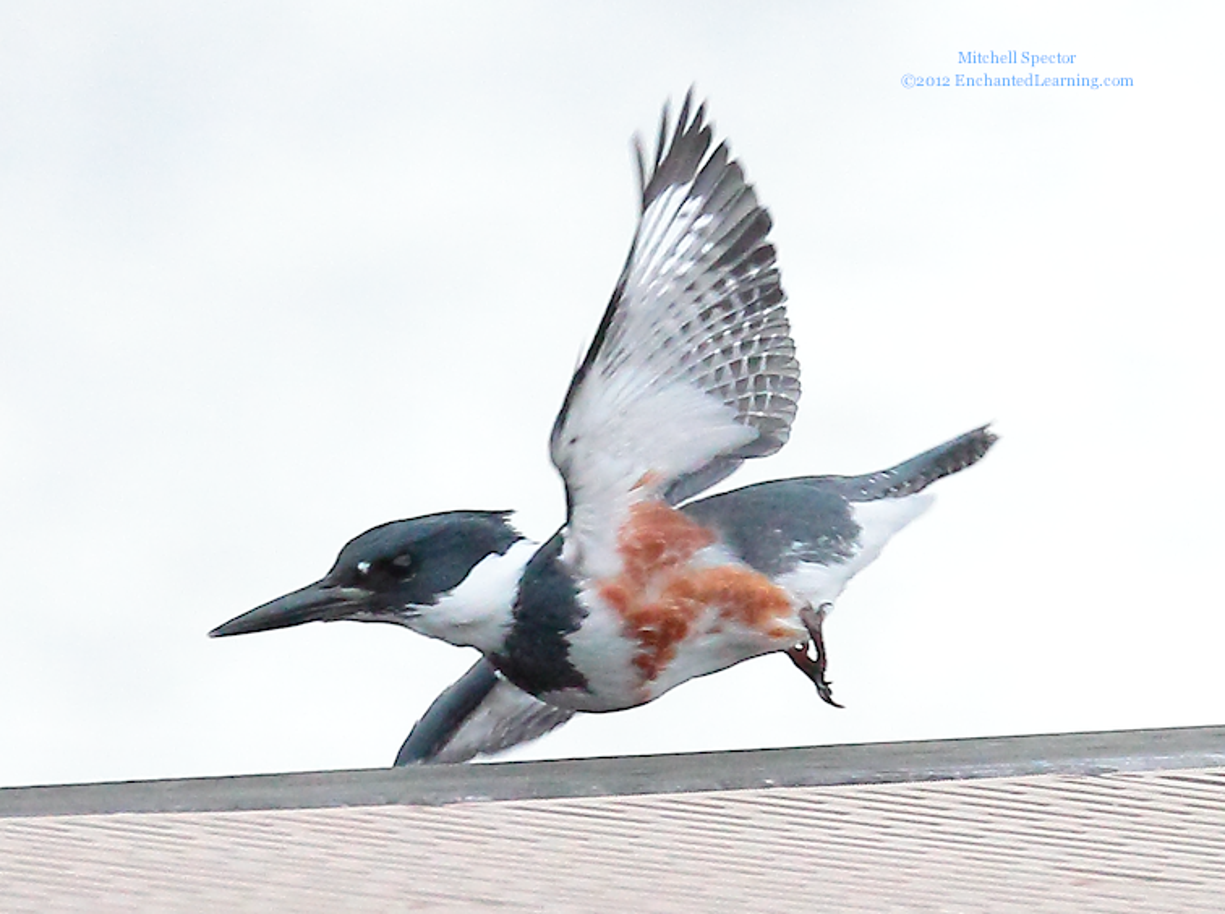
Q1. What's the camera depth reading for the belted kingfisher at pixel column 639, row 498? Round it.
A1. 97 cm

